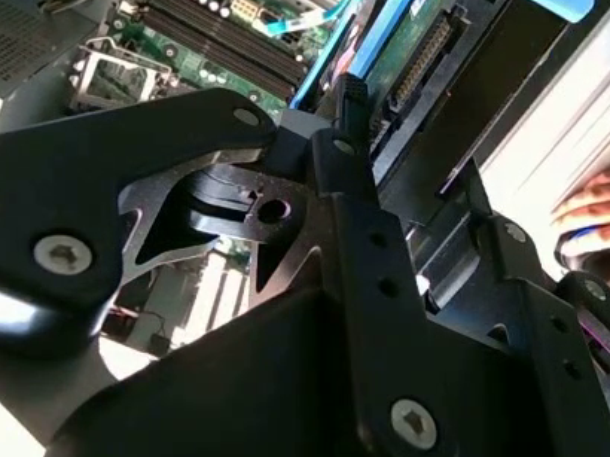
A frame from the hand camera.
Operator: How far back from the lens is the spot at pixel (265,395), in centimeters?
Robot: 7.0
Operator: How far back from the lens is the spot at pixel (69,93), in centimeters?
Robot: 49.0
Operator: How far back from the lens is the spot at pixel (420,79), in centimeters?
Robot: 13.6
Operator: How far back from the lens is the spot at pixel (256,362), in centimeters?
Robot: 7.4
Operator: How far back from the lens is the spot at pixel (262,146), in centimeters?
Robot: 11.3
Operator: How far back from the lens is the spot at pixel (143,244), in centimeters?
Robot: 10.6
